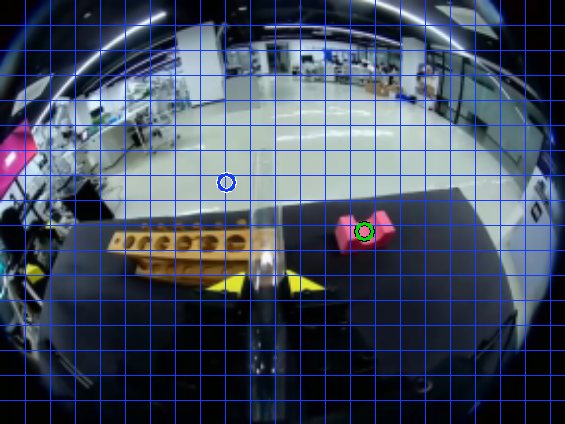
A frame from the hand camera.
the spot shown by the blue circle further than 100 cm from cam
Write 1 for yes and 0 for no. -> 1
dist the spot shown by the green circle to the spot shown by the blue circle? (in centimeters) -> 162.7 cm
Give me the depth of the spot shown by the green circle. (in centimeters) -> 24.2 cm
